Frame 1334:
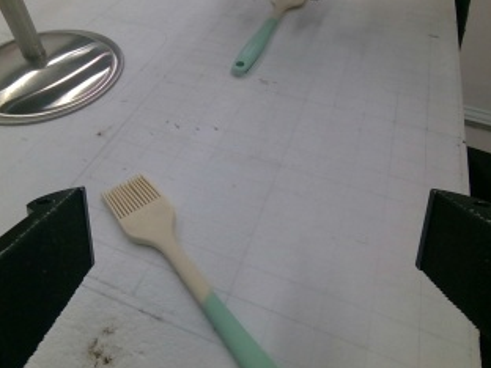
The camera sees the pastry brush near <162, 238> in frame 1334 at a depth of 20 centimetres.
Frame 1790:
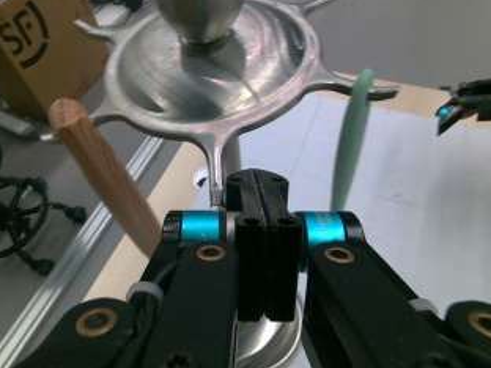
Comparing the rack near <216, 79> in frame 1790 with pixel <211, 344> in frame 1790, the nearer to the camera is pixel <211, 344> in frame 1790.
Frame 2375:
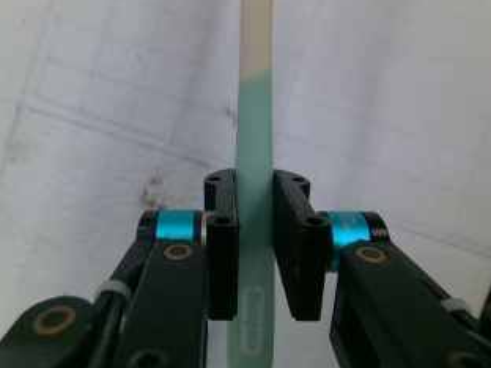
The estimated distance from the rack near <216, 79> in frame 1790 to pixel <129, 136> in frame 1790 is 150 centimetres.
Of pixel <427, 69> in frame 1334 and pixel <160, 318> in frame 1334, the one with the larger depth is pixel <427, 69> in frame 1334.
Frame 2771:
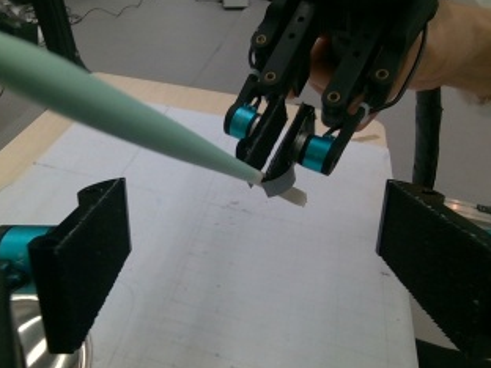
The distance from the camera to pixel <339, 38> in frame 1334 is 36 centimetres.
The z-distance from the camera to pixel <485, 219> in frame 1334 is 8 centimetres.
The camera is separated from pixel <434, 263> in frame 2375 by 17 centimetres.
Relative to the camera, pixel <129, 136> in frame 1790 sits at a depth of 152 centimetres.
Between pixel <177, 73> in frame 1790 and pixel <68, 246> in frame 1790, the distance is 129 centimetres.
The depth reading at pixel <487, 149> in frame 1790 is 58 centimetres.
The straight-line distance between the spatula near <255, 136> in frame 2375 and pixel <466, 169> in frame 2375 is 13 centimetres.
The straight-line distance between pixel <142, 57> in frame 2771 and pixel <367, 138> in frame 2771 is 178 centimetres.
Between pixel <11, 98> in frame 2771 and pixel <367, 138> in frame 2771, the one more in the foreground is pixel <367, 138> in frame 2771.
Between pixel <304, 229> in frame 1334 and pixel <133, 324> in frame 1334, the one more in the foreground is pixel <133, 324> in frame 1334.
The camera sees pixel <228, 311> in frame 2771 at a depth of 34 centimetres.
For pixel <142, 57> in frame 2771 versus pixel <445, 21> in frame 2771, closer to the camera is pixel <445, 21> in frame 2771.
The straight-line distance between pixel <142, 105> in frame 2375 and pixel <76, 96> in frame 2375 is 3 centimetres.
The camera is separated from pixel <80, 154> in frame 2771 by 48 centimetres.
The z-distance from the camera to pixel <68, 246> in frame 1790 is 122 centimetres.
